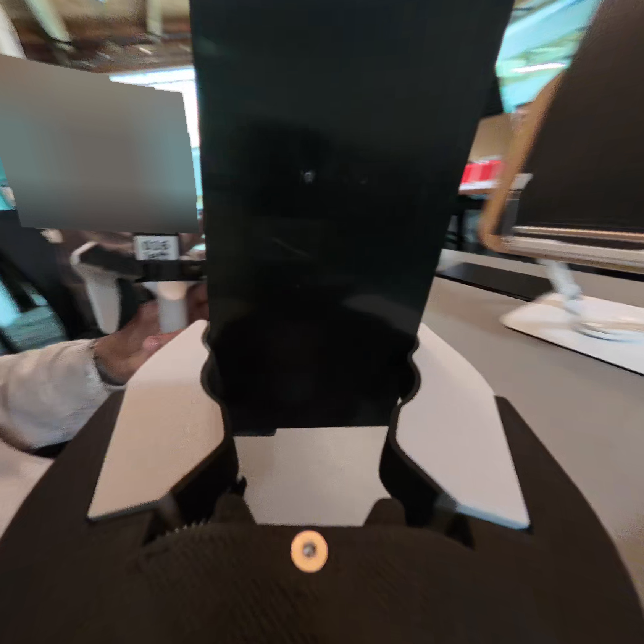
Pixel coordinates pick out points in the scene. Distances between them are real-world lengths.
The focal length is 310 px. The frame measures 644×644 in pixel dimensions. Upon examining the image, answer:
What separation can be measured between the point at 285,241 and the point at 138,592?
79mm

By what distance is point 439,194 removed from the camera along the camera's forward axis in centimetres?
8.6

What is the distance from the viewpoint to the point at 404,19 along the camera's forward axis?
0.227 ft

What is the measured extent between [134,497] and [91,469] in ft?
0.044

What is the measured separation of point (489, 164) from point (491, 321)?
78.75 inches

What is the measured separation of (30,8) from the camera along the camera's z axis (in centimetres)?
383.7

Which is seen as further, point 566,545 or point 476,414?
point 476,414

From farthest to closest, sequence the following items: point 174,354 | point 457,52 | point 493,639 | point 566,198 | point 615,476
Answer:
point 566,198, point 615,476, point 174,354, point 457,52, point 493,639

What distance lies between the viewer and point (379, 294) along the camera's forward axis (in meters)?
0.099

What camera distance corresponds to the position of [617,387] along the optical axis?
35.9 cm

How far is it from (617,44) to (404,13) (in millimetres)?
515

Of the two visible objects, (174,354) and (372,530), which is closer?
(372,530)

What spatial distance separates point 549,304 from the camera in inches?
21.30

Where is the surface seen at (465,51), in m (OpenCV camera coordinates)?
(0.031, -0.059, 0.072)

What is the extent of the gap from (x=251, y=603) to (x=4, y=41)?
2.233 metres

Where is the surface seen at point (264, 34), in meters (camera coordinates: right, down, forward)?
(-0.013, -0.060, 0.068)

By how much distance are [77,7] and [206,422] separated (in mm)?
6456

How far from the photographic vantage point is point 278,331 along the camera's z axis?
0.333 feet

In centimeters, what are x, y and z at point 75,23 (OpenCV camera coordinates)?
(-340.3, -407.7, 433.7)

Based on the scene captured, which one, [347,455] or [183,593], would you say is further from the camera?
[347,455]

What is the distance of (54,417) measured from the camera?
1.090ft

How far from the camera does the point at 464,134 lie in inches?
3.15

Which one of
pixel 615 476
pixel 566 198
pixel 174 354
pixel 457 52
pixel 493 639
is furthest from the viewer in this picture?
pixel 566 198
